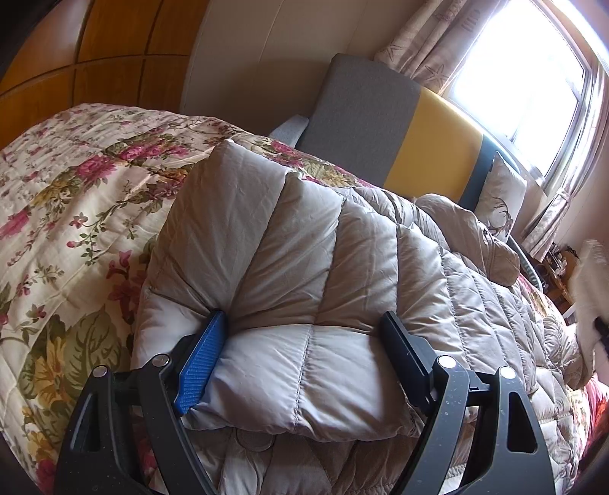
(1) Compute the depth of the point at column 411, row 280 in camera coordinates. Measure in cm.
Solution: 11.7 cm
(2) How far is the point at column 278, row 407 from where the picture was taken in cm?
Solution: 6.9 cm
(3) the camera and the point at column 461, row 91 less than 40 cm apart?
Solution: Nope
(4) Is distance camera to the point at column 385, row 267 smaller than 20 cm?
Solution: Yep
